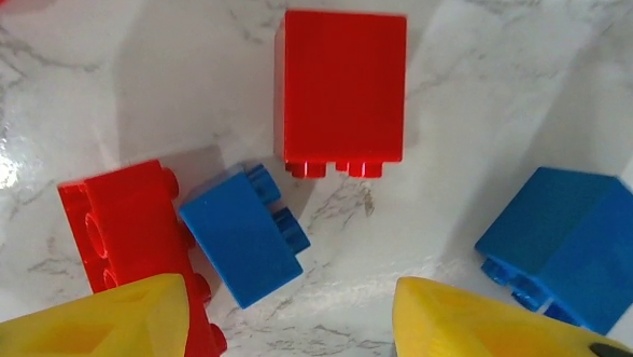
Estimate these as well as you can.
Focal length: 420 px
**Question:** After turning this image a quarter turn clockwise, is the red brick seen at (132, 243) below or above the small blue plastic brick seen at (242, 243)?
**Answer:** Above

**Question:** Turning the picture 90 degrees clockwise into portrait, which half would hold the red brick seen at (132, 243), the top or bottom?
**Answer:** Top

